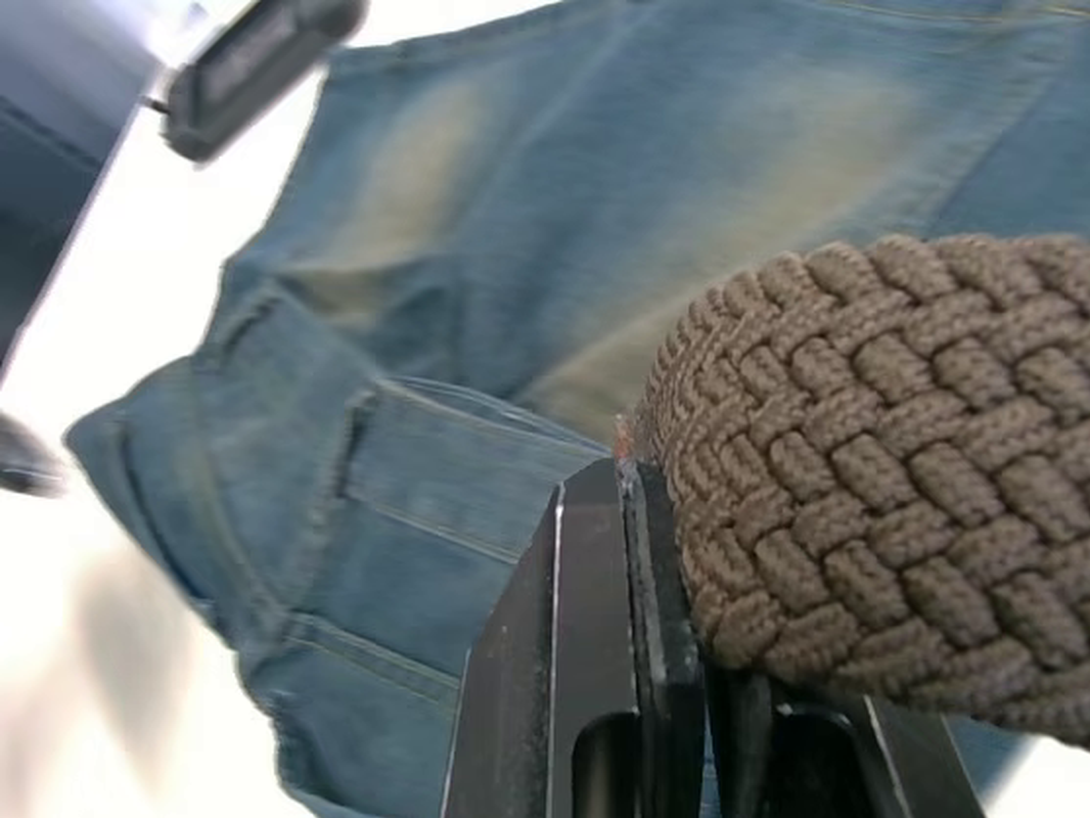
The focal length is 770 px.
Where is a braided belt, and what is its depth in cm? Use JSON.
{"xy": [938, 529], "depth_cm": 5.4}
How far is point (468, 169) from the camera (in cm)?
38.1
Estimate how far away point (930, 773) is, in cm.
6.0
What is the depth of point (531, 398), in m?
0.291
